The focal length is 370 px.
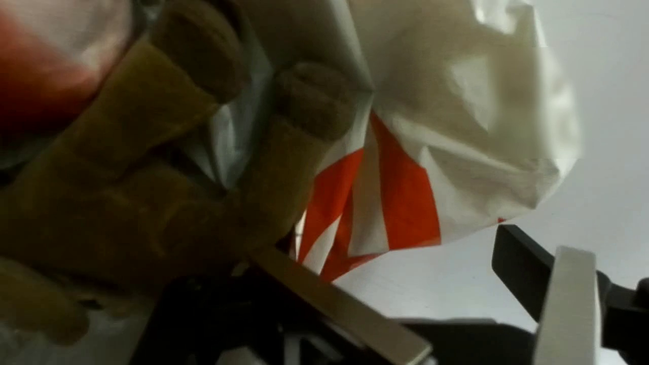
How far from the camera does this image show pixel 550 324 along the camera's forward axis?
8.3 centimetres

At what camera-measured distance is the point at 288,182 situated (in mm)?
125

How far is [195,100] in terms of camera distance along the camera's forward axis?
0.120 m

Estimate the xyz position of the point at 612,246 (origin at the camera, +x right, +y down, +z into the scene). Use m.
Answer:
(0.161, 0.035, 0.210)

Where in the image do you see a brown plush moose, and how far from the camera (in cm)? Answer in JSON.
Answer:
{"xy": [137, 213], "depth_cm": 12.7}

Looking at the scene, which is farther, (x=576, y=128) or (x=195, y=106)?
(x=576, y=128)

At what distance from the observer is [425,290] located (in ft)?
0.838

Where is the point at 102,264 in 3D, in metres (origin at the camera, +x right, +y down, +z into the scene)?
(-0.079, 0.028, 0.131)

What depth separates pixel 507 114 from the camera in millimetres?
140

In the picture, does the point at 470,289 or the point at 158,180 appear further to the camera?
the point at 470,289

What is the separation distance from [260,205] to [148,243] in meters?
0.042

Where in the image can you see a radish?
(41, 76)

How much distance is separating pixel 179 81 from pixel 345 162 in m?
0.067

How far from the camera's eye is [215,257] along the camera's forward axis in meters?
0.131

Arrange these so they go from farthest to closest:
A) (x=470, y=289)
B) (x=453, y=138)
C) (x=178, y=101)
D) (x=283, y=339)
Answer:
1. (x=470, y=289)
2. (x=453, y=138)
3. (x=178, y=101)
4. (x=283, y=339)

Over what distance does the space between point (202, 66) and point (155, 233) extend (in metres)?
0.059

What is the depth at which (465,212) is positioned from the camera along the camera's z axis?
0.164m

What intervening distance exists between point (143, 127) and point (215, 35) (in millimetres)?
38

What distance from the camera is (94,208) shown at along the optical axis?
0.412 ft
